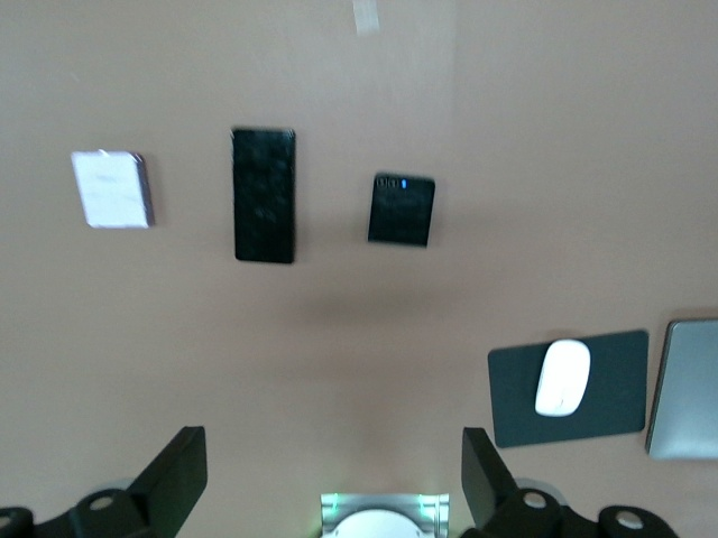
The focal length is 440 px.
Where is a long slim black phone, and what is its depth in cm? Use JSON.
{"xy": [264, 195], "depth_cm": 50.1}
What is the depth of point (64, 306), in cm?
56.6
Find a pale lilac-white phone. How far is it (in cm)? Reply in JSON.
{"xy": [110, 188], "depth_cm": 50.3}
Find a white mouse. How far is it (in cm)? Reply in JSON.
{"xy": [562, 377], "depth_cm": 55.6}
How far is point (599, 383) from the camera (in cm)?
57.4
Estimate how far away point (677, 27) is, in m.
0.441
